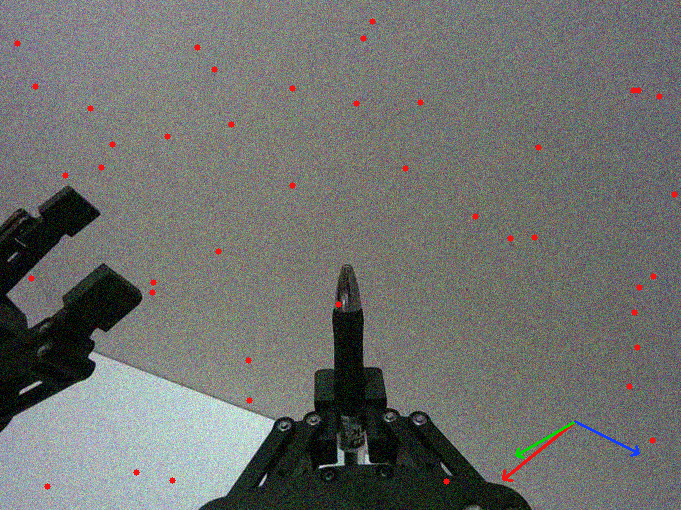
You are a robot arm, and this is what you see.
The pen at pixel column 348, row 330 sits 5.8 inches from the camera.
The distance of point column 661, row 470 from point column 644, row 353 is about 3.6 inches.
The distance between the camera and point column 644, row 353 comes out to 9.6 inches.
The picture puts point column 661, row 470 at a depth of 10.6 inches.
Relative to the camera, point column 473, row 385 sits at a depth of 12.8 inches.
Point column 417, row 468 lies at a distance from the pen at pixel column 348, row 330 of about 1.9 inches.
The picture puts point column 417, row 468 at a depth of 4.9 inches.
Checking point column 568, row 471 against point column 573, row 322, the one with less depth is point column 573, row 322.
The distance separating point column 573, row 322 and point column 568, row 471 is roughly 5.3 inches.
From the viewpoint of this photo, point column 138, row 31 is 13.4 inches away.
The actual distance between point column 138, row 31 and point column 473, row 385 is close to 15.4 inches.
